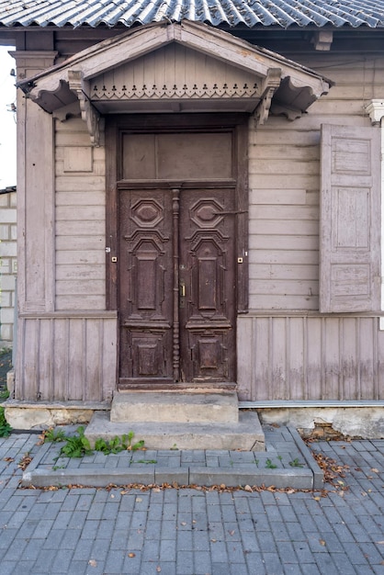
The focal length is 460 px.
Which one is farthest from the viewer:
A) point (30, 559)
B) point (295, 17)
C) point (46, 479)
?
point (295, 17)

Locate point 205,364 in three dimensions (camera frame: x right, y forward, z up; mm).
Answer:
(154, 5266, -885)

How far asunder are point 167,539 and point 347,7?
19.4 ft

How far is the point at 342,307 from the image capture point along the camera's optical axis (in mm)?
4961

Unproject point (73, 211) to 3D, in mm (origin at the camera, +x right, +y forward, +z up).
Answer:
(-1344, 5156, 856)

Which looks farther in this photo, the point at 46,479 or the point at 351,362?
the point at 351,362

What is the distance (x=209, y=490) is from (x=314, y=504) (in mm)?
885

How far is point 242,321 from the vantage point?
16.9 ft

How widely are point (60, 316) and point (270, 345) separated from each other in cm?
239

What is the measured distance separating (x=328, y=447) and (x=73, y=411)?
2.81 metres

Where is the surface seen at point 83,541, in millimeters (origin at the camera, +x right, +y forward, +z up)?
(-792, 3320, -1848)

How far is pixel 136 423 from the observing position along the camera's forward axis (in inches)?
186

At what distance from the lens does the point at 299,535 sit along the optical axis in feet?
11.2

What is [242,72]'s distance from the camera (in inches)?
178

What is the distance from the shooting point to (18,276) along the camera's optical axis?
5.15 meters

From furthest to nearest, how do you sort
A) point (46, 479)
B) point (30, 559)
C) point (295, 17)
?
1. point (295, 17)
2. point (46, 479)
3. point (30, 559)

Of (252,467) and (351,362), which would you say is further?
(351,362)

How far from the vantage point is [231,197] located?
5.21 m

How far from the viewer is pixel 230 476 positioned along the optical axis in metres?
4.02

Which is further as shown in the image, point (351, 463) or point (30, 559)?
point (351, 463)

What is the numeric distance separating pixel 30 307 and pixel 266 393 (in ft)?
9.30

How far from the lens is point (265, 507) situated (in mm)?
3748

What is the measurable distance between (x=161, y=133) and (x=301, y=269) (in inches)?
87.9
